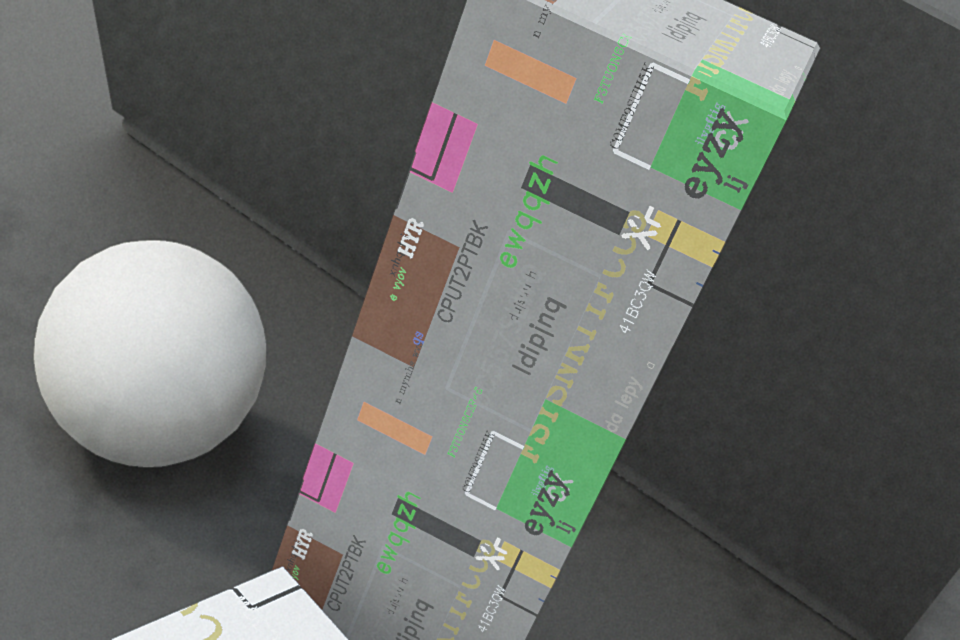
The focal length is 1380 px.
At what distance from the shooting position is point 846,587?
37.9 cm

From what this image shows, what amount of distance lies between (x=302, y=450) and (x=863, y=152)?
17.6 cm

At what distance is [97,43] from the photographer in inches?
21.01

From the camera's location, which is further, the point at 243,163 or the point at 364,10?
the point at 243,163

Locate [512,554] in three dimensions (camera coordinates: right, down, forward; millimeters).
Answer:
(6, 40, 234)

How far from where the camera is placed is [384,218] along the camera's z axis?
1.353ft

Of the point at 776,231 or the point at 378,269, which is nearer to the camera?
the point at 378,269

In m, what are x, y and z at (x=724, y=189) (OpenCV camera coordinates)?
(0.034, -0.018, 0.193)

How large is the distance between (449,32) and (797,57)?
0.484ft

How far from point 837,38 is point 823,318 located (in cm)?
7.5

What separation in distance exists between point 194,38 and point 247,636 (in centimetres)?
23.9

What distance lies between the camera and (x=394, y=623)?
0.822ft

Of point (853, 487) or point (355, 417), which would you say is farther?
point (853, 487)

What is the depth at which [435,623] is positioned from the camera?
0.811 ft

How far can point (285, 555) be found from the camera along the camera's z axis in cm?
25.2

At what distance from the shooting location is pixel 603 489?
0.410 m

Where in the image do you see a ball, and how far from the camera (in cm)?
[150,353], 32.0 cm

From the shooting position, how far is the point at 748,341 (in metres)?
0.340
